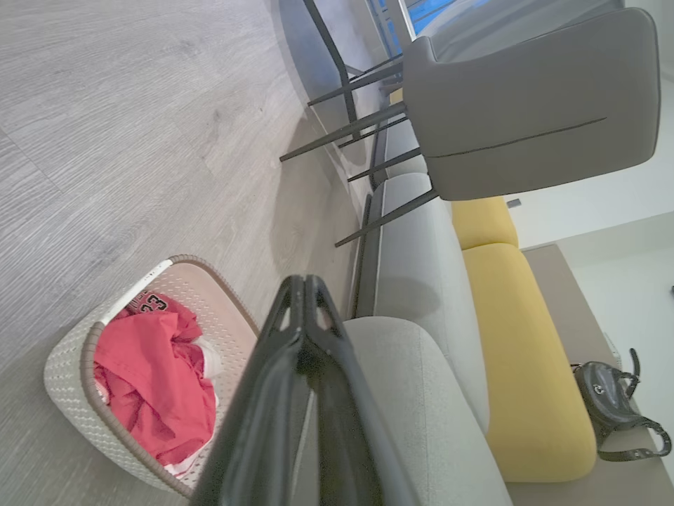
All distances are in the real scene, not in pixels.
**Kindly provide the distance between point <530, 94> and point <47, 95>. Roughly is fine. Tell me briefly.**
Approximately 0.98 m.

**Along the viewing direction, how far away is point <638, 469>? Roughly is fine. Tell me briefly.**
Roughly 1.37 m.

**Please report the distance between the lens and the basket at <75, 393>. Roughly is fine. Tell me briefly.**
0.34 m.

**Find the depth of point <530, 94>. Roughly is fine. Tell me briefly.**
Somewhere near 0.83 m.

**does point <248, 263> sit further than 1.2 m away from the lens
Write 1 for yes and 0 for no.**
0

